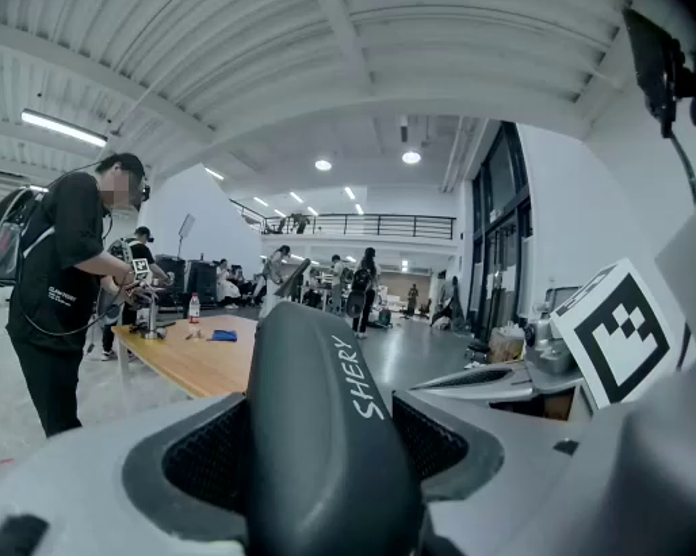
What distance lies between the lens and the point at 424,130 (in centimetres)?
456.3

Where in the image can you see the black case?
[321, 452]

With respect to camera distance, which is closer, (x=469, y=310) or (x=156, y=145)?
(x=156, y=145)

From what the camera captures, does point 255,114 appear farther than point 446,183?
No

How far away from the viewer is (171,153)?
225.5 cm

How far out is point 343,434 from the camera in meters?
0.07

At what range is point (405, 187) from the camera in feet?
22.58

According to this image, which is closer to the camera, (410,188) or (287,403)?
(287,403)

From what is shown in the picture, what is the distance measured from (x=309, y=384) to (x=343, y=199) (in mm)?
7474

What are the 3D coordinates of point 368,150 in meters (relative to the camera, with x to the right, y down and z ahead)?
(0.669, -3.612, 5.418)

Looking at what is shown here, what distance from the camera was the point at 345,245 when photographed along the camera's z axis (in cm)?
708.4

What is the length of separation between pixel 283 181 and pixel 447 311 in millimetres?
6258

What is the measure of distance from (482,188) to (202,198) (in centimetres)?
696.8

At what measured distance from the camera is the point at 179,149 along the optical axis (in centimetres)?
218.9

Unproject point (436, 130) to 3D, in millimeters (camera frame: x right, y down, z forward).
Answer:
(2305, -3700, 4497)

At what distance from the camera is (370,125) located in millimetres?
4402

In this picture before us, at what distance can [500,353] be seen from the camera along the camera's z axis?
7.961 ft

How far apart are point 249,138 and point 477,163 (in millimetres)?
5497
